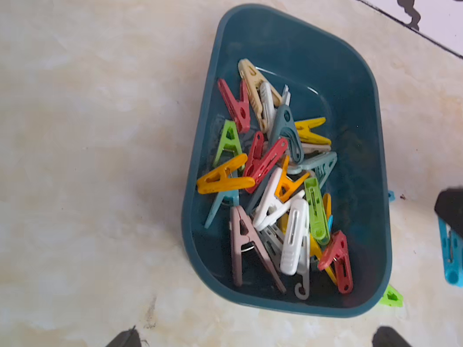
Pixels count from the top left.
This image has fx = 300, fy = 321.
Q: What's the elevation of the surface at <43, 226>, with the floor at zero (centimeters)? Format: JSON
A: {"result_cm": 0.0}
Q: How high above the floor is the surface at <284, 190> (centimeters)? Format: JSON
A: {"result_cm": 2.1}
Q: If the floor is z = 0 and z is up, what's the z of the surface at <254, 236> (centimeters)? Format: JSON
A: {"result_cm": 2.7}
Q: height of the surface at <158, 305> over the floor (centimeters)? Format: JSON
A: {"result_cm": 0.0}
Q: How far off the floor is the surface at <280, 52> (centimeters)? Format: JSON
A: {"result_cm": 2.9}
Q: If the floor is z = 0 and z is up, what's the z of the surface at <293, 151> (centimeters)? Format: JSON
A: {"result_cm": 2.5}
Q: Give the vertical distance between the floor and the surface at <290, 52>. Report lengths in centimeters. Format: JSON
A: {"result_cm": 3.3}
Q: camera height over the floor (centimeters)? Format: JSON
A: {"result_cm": 24.2}
